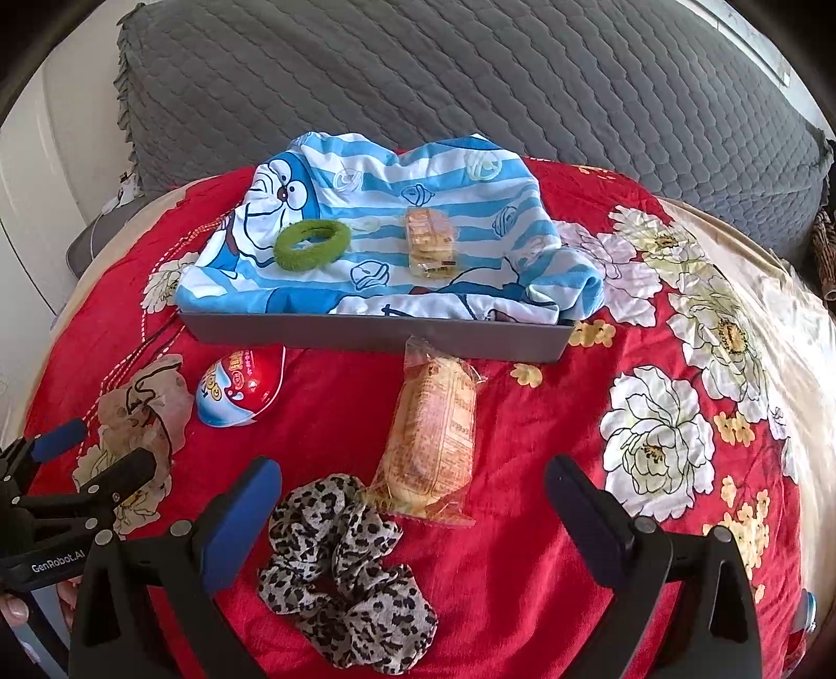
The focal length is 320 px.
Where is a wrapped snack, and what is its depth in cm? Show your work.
Position in the image: (430, 242)
Opposite edges: (408, 245), (454, 241)
Apparent size = √((454 - 408)² + (245 - 241)²) = 46 px
Actual size ≈ 3.6 cm
Distance from the camera = focal length · actual size / apparent size = 320 · 3.6 / 46 = 25.0 cm
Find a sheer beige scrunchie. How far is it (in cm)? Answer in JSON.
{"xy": [144, 413], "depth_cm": 17.0}
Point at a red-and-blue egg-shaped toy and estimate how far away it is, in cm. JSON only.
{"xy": [243, 387], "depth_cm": 17.4}
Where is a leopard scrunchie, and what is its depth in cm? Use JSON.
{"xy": [340, 570], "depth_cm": 12.4}
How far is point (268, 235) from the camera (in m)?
0.29
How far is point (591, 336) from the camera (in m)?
0.21
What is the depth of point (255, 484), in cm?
8.7
